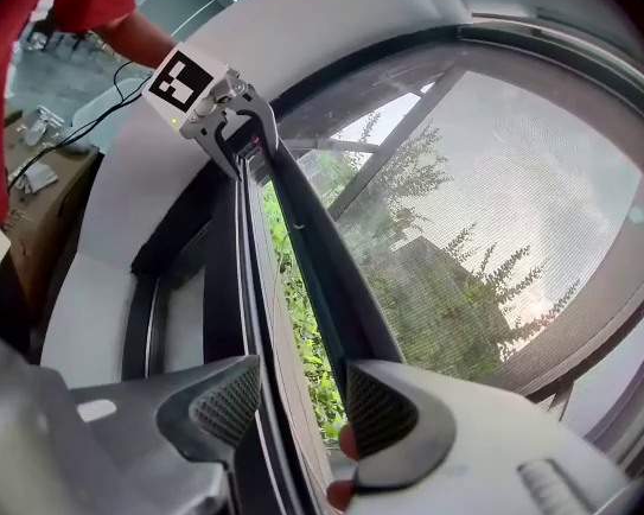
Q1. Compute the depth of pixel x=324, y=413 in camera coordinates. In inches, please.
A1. ~12.6 in

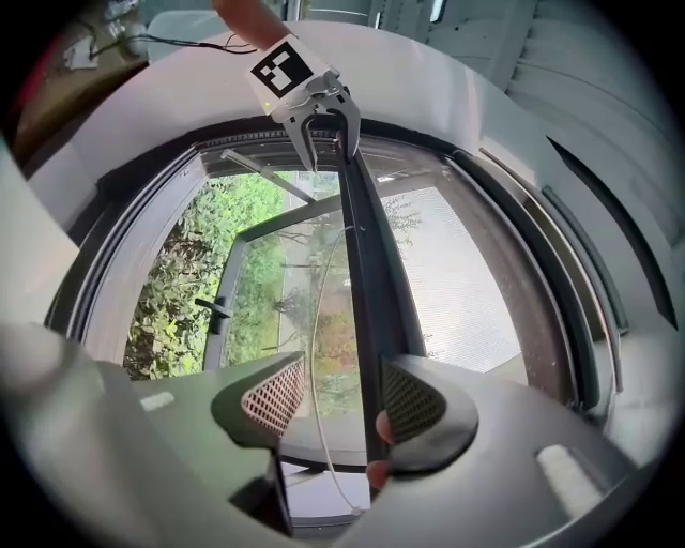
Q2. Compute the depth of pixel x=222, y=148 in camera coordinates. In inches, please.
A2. ~12.4 in

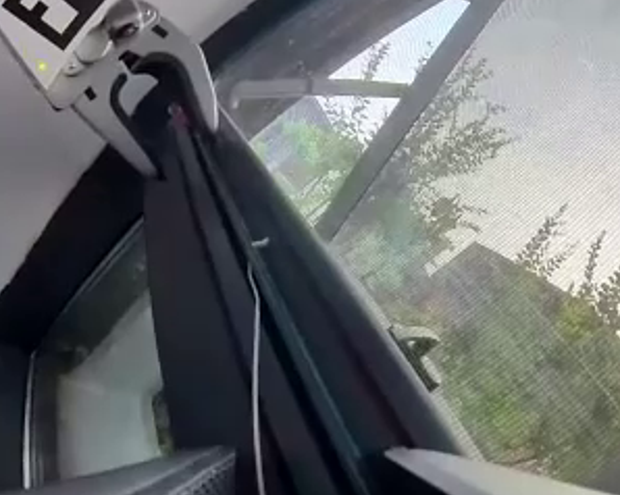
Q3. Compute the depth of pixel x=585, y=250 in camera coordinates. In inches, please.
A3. ~12.9 in

